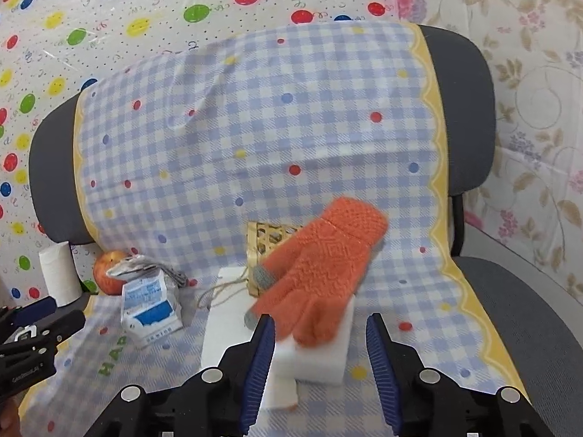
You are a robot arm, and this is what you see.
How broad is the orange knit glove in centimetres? I'd estimate 9.4 cm.
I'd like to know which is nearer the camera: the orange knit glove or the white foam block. The white foam block, it seems.
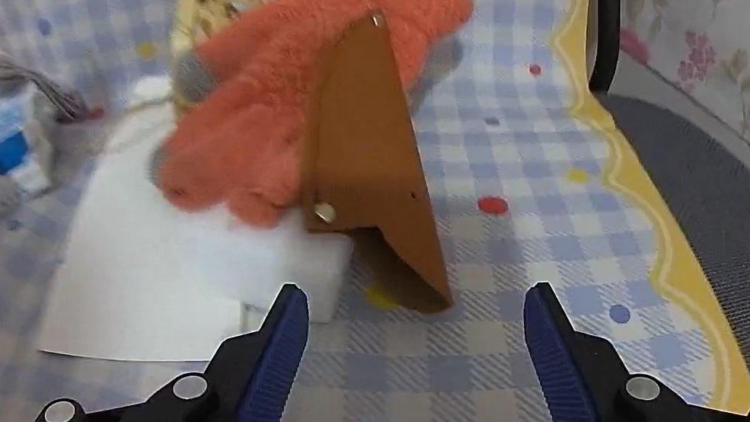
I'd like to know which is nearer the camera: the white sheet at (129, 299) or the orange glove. The white sheet, it seems.
